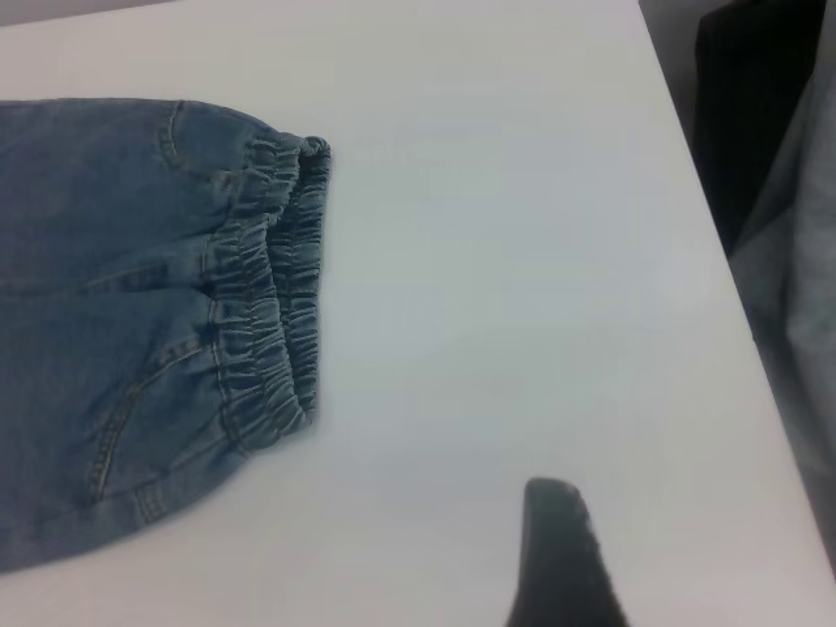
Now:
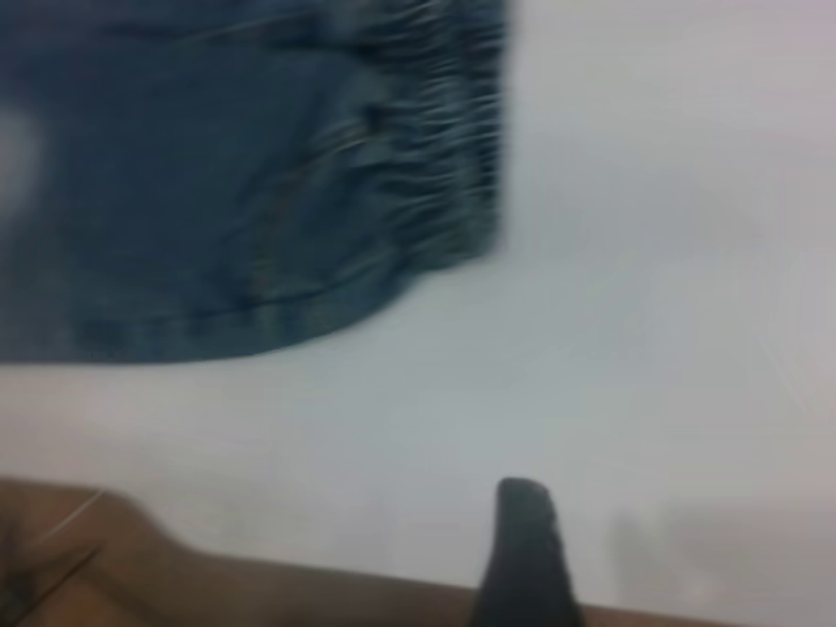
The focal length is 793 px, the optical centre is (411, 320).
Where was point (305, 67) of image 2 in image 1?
[150, 302]
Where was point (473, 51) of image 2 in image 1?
[293, 279]
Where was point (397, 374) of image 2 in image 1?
[230, 549]
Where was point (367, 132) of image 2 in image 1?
[201, 345]
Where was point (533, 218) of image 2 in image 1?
[346, 400]
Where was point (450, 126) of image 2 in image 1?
[272, 333]
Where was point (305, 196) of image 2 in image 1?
[146, 401]
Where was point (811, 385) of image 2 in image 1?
hidden
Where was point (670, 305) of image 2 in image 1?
[464, 455]
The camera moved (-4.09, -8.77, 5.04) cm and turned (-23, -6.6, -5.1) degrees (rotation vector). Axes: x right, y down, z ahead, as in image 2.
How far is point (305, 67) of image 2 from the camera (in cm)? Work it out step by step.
In image 1: (150, 302)
Lens distortion: small
Corrected for the turn = (150, 302) rotated by (23, 6.6, 5.1) degrees = (246, -54)
Disparity in y = -54 − 67 = -121 px
Pixels from centre = -54 − 320 = -374 px
Depth = (focal length × move down − pixels from centre × move ahead) ÷ disparity = (793 × (-8.77) − (-374) × 5.04) ÷ (-121) = (-6954.61 − (-1884.96)) ÷ (-121) = -5069.65 ÷ (-121) = 41.9 cm
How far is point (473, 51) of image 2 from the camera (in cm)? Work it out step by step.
In image 1: (293, 279)
Lens distortion: small
Corrected for the turn = (293, 279) rotated by (23, 6.6, 5.1) degrees = (398, -71)
Disparity in y = -71 − 51 = -122 px
Pixels from centre = -71 − 320 = -391 px
Depth = (focal length × move down − pixels from centre × move ahead) ÷ disparity = (793 × (-8.77) − (-391) × 5.04) ÷ (-122) = (-6954.61 − (-1970.64)) ÷ (-122) = -4983.97 ÷ (-122) = 40.9 cm
